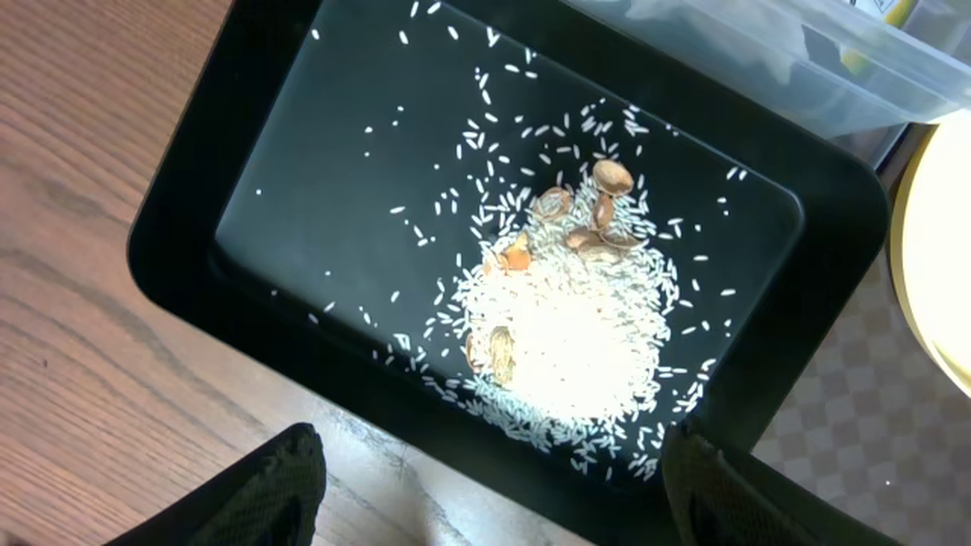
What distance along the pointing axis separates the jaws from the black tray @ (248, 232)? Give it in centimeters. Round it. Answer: 16
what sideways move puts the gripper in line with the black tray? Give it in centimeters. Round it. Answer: left 12
